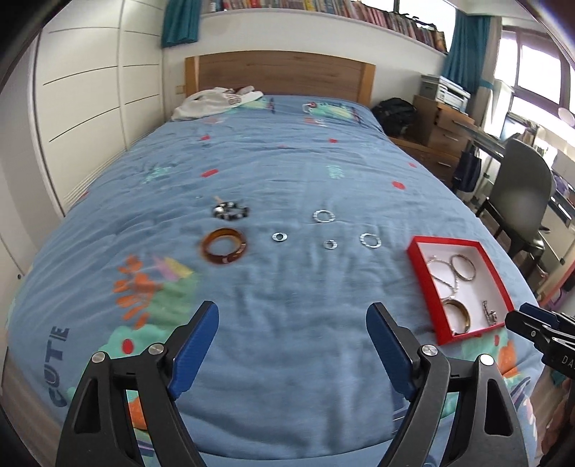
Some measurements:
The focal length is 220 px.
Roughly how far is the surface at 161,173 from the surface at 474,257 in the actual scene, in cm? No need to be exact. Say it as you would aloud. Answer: eighty-five centimetres
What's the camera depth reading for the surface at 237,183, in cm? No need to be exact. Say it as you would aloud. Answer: fifty-one centimetres
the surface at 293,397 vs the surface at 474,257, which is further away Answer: the surface at 474,257
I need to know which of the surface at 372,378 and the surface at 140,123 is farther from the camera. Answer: the surface at 140,123
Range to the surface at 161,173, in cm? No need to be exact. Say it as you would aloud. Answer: fifty-five centimetres
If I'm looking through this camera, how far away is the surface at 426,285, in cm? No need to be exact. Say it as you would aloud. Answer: thirty-one centimetres
